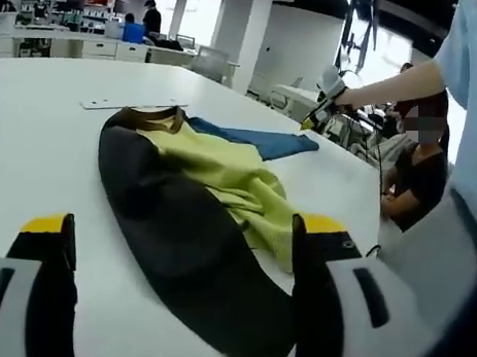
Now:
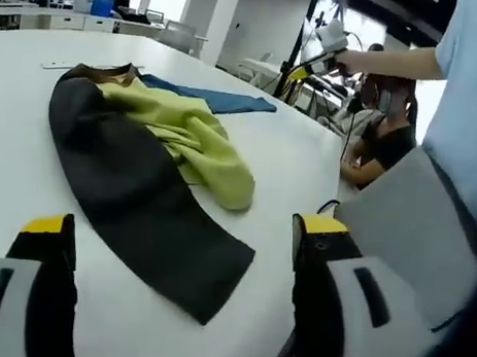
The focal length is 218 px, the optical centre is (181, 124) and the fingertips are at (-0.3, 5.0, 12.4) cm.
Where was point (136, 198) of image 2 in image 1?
[206, 272]
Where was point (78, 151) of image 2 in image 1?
[140, 218]
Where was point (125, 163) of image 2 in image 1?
[192, 235]
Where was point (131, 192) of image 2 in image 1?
[199, 265]
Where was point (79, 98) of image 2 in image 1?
[134, 156]
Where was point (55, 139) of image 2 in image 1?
[109, 199]
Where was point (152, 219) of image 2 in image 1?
[222, 291]
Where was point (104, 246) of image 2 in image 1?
[175, 319]
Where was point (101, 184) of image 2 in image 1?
[165, 253]
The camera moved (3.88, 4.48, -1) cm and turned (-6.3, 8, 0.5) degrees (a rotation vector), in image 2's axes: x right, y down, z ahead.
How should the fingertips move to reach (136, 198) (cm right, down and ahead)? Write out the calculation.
Same point in image 1: (206, 272)
Lens distortion: too large to triangulate
Depth ≈ 18.0 cm
Right of the camera ≈ -3.9 cm
Down from the camera ≈ 6.4 cm
Offset = (right, down, depth) − fingertips = (-3.9, 6.4, 18.0) − (-0.3, 5.0, 12.4) = (-3.6, 1.4, 5.6) cm
If I closed now, would that point be between the fingertips? no
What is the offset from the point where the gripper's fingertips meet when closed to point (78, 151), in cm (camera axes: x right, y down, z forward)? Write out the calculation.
Same point in image 1: (140, 218)
Lens distortion: too large to triangulate
Depth ≈ 20.2 cm
Right of the camera ≈ -10.3 cm
Down from the camera ≈ 2.7 cm
Offset = (right, down, depth) − fingertips = (-10.3, 2.7, 20.2) − (-0.3, 5.0, 12.4) = (-10.0, -2.3, 7.8) cm
If I closed now, would that point be between the fingertips? no
